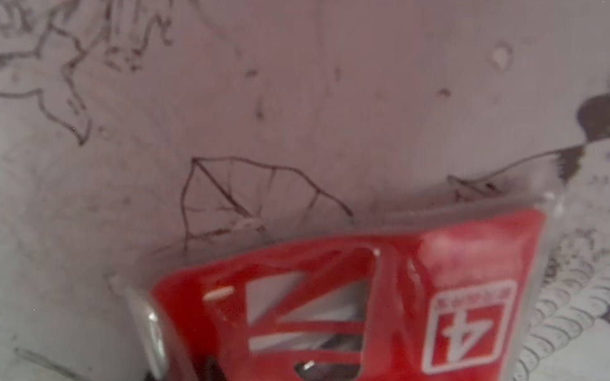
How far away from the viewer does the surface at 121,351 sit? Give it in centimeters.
8.5 cm.
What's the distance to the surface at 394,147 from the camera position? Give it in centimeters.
8.4 cm.
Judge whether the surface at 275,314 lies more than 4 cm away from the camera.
Yes.
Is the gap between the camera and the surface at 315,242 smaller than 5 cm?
No.
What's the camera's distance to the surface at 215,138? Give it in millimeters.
69 mm.
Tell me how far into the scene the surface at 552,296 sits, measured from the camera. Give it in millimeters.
125 mm.
